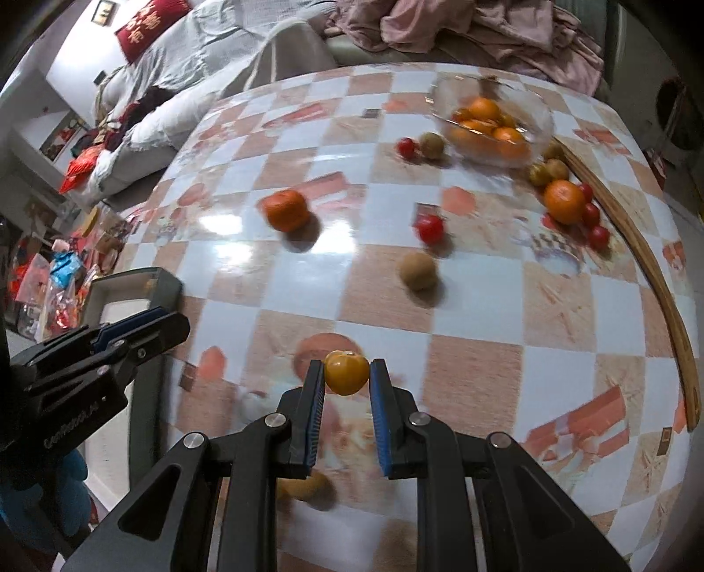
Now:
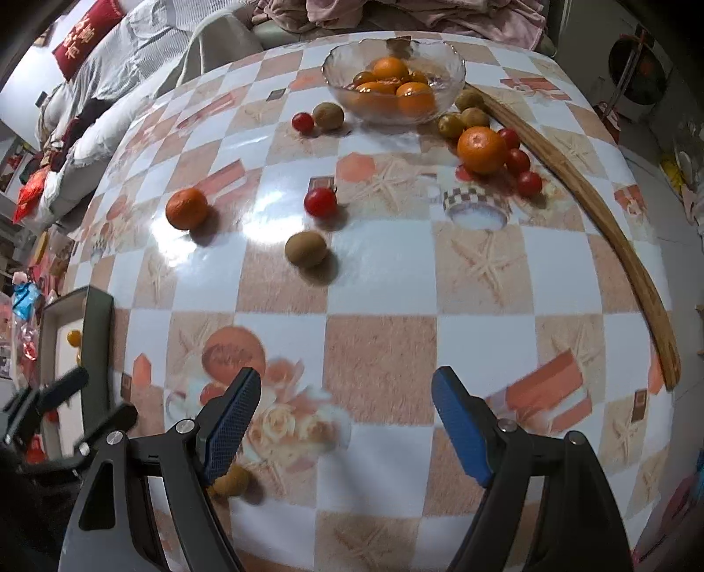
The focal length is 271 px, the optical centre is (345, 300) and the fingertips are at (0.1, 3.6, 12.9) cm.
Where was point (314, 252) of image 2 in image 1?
[426, 276]
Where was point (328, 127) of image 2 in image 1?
[430, 156]
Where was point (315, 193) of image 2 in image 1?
[428, 220]
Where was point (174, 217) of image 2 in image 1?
[276, 216]
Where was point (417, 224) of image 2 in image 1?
[511, 262]
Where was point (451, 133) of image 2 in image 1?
[539, 182]
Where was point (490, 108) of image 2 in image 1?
[568, 159]
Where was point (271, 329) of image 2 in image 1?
[374, 342]
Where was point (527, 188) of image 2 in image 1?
[597, 241]
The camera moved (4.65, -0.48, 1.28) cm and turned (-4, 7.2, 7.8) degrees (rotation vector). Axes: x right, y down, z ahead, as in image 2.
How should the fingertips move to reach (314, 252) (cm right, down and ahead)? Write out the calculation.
In image 1: (426, 276)
Lens distortion: small
With the camera's turn undone = (426, 276) rotated by (4, -7.2, -7.8) degrees = (386, 249)
Shift in x = 386 - 314 = 72 px
Pixels from centre = 386 - 345 = 41 px
Depth = (focal length * move right - pixels from centre * move ahead) / shift = (271 * 4.65 - 41 * 1.28) / 72 = (1260.15 - 52.48) / 72 = 1207.67 / 72 = 16.8 cm
Right of the camera = (x - centre x) * depth / focal length = (314 - 345) * 16.8 / 271 = -1.9 cm
Down from the camera = (y - centre y) * depth / focal length = (252 - 300) * 16.8 / 271 = -3.0 cm
Offset = (right, down, depth) - fingertips = (-1.9, -3.0, 16.8) - (0.1, 3.6, 12.9) = (-2.0, -6.6, 3.9) cm
Between the fingers? no
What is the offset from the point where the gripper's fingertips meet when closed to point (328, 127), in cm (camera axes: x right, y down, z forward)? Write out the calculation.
In image 1: (430, 156)
Lens distortion: too large to triangulate
Depth ≈ 19.7 cm
Right of the camera ≈ -1.5 cm
Down from the camera ≈ -14.8 cm
Offset = (right, down, depth) - fingertips = (-1.5, -14.8, 19.7) - (0.1, 3.6, 12.9) = (-1.6, -18.4, 6.8) cm
Between the fingers? no
